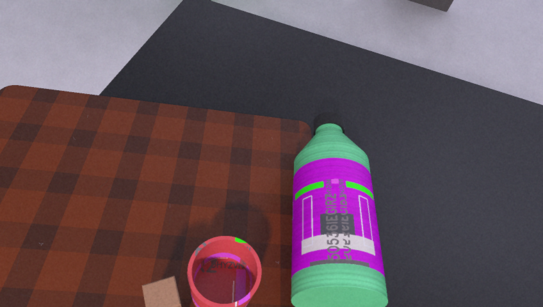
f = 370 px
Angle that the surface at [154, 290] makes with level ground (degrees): 0°
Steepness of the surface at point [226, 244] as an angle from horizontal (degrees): 87°
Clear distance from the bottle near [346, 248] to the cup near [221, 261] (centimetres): 2.3 cm
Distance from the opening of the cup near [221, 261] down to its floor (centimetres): 3.1 cm
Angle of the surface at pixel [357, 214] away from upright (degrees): 77°
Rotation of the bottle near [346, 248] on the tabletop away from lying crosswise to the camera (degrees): 87°
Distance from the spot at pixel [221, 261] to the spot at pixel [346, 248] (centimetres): 10.0 cm
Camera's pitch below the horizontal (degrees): 51°
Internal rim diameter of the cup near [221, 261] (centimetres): 4.5 cm
